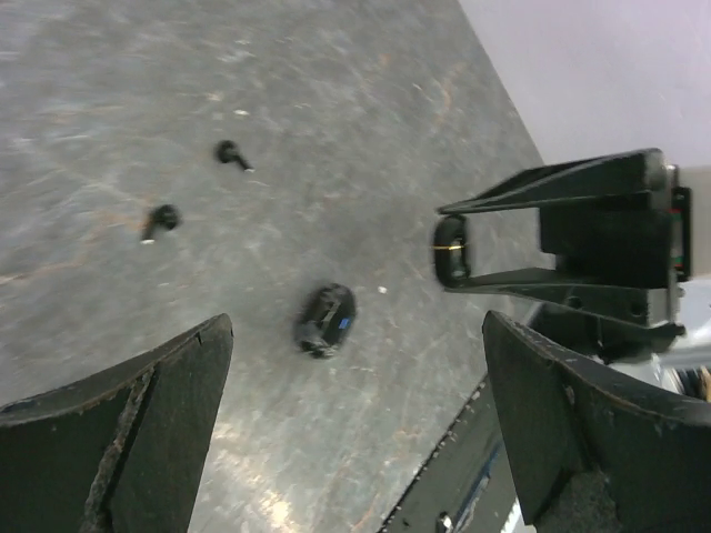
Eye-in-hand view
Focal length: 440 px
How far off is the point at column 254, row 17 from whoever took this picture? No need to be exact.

41 centimeters.

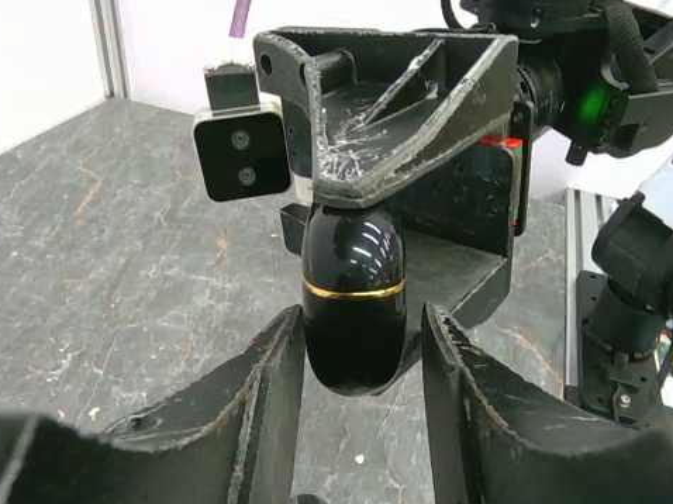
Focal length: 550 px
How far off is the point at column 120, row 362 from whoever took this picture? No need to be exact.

46 centimeters.

